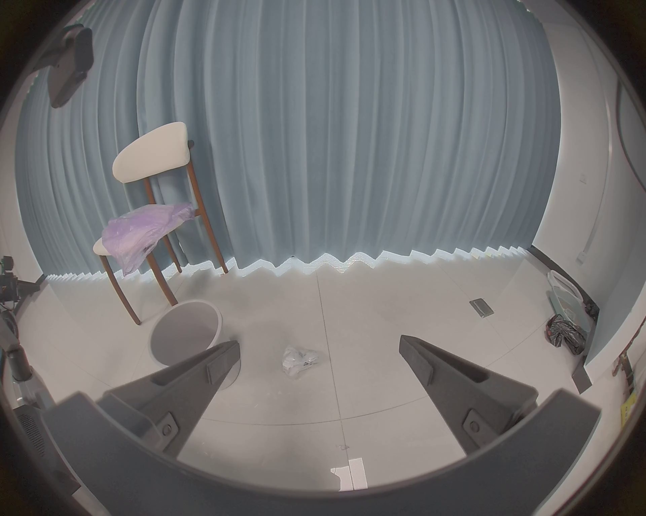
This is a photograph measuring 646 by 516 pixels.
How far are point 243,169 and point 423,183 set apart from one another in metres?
0.90

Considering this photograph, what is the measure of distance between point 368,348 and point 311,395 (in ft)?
0.84

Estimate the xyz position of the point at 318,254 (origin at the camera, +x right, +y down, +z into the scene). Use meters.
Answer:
(-0.019, -0.024, 0.993)

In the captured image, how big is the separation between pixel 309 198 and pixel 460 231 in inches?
39.55

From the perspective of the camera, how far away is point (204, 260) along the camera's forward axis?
38.70 inches

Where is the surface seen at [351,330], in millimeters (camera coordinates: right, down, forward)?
(115, 282, 652)

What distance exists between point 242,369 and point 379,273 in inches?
31.25

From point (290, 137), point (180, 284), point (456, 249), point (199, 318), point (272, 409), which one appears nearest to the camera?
point (272, 409)

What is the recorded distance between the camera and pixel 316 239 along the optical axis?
0.93 metres

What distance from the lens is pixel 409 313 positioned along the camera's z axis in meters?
0.70

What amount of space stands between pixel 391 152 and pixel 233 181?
2.441 ft

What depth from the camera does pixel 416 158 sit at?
2.392 ft

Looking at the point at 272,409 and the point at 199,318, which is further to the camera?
the point at 199,318

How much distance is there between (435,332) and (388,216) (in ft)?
1.97

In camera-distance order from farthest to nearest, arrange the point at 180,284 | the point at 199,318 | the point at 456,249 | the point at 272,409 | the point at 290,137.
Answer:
the point at 456,249 > the point at 180,284 > the point at 290,137 > the point at 199,318 > the point at 272,409

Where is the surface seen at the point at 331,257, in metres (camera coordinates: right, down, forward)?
(0.061, -0.005, 1.078)

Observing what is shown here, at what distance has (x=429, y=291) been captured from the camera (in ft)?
2.67

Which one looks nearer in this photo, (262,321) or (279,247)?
(262,321)

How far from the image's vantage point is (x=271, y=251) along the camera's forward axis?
2.987 feet

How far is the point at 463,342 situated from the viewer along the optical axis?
55.0 cm

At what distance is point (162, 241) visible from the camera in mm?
829

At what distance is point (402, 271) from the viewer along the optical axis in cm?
95.7

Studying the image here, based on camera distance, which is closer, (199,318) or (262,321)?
(199,318)
